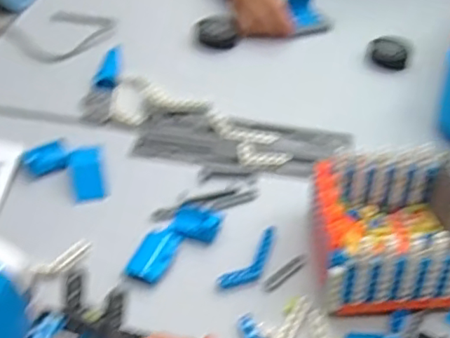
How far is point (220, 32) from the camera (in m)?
0.75
